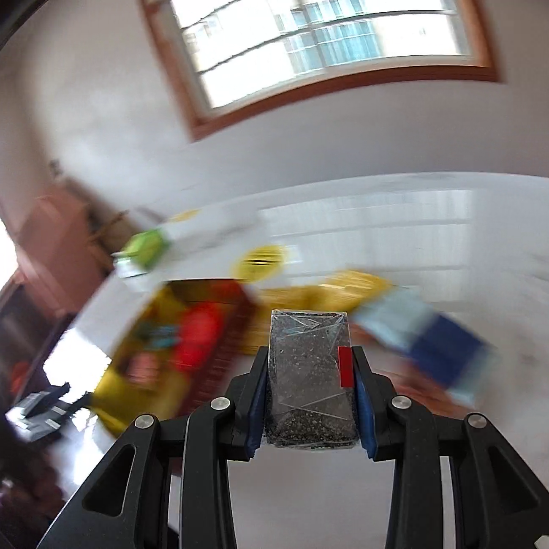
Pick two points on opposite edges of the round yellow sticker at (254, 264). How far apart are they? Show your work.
Actual size ~ 8.9 cm
Endpoints: (233, 272), (284, 255)
Size in the image = sqrt((284 - 233)**2 + (272 - 255)**2) = 54 px
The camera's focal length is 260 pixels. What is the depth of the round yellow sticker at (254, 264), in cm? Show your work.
Depth = focal length * actual size / size in the image = 260 * 8.9 / 54 = 42.9 cm
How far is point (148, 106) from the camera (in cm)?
101.1
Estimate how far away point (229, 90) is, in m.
1.105
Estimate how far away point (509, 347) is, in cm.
18.8
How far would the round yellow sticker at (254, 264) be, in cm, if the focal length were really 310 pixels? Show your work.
Depth = focal length * actual size / size in the image = 310 * 8.9 / 54 = 51.1 cm
